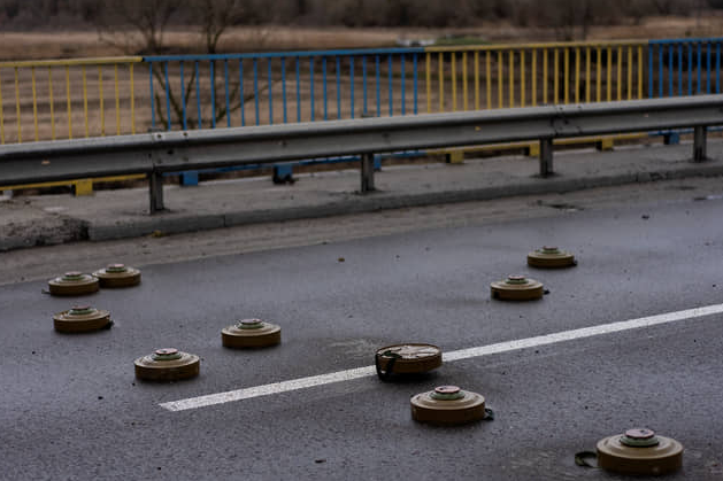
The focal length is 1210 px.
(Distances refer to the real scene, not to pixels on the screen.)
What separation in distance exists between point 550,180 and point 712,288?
472cm

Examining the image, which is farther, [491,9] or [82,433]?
[491,9]

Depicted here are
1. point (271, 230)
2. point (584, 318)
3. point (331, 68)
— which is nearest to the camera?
point (584, 318)

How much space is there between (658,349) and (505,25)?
65.4 metres

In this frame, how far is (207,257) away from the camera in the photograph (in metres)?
8.83

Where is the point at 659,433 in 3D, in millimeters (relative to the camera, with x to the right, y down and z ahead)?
(1136, 737, 4626)

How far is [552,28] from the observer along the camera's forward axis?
49.5 meters

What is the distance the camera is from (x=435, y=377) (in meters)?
5.51

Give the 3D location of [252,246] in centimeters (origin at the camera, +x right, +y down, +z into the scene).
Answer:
(-84, 4, 927)

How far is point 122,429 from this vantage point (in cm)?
485

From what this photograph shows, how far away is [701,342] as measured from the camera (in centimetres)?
601

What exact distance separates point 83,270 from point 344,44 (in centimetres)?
4262

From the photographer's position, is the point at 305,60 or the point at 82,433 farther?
the point at 305,60

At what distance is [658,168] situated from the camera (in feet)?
41.2

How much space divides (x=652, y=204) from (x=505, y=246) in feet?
7.83

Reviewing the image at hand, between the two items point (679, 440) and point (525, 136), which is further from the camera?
point (525, 136)

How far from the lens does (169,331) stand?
6.58 m

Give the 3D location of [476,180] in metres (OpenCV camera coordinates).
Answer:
(1.14, -0.59, 12.01)

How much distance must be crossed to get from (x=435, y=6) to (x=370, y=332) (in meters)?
67.3

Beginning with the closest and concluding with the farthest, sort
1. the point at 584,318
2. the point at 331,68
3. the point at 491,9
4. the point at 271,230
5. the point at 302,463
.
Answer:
the point at 302,463 → the point at 584,318 → the point at 271,230 → the point at 331,68 → the point at 491,9

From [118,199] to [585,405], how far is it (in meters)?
7.04

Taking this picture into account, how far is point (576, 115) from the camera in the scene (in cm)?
1217

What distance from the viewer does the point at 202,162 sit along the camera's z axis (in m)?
10.4
